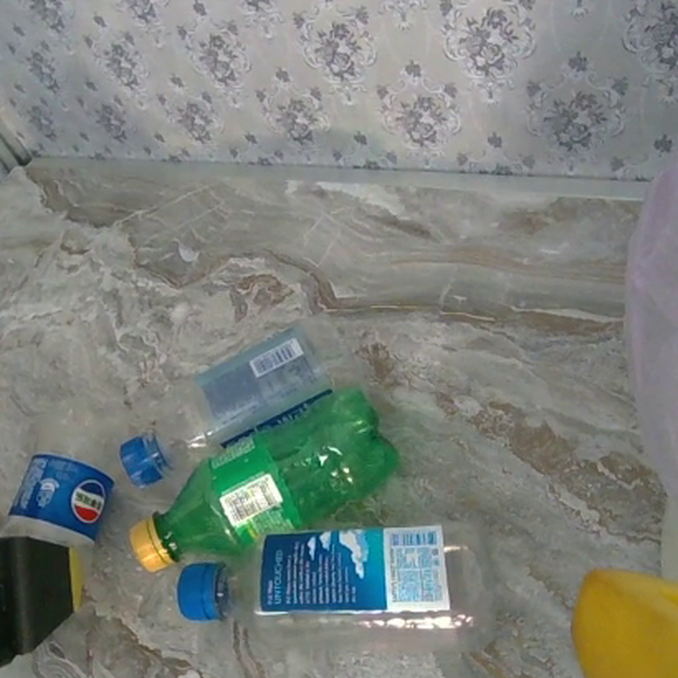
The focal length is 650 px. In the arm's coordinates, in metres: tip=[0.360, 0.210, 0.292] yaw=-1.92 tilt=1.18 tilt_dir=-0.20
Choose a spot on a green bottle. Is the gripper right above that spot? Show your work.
Green bottle: pixel (290, 477)
Where the gripper would land: below the picture
Gap right in the picture: about -0.051 m
Gap up in the picture: about 0.147 m
Picture right, in the arm's axes = (cos(yaw), sin(yaw)) = (cos(-1.92), sin(-1.92)) = (-0.342, -0.940)
Picture up, in the arm's axes = (-sin(yaw), cos(yaw)) = (0.940, -0.342)
Move = gap right * picture right + gap up * picture up = -0.051 * (-0.342, -0.940) + 0.147 * (0.940, -0.342) = (0.156, -0.002) m
Goal = tip + move = (0.360, 0.210) + (0.156, -0.002) = (0.516, 0.208) m
Distance to move = sqrt(0.156^2 + (-0.002)^2) = 0.156 m
Lined up (within 0.02 m)? 0.156 >= 0.02, so no
